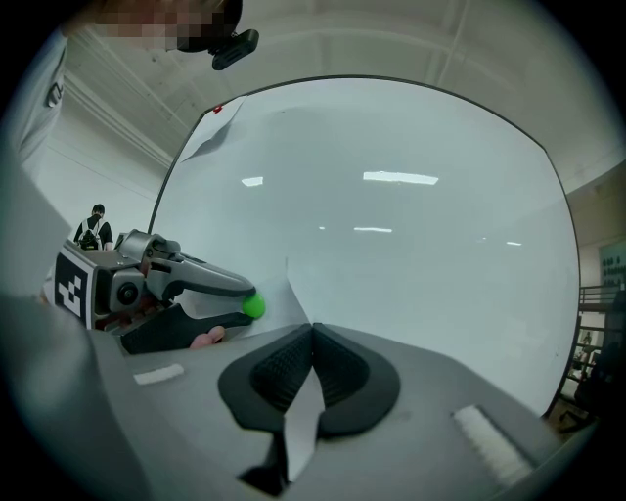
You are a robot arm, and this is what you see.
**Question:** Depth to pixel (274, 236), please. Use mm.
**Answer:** About 170 mm from the camera.

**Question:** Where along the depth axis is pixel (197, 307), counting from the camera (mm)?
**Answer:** Its depth is about 175 mm.

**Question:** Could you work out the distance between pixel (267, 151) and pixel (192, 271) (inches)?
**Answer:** About 7.7 in.

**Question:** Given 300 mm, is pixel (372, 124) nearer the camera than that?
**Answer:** yep

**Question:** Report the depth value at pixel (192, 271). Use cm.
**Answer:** Somewhere near 11.6 cm.

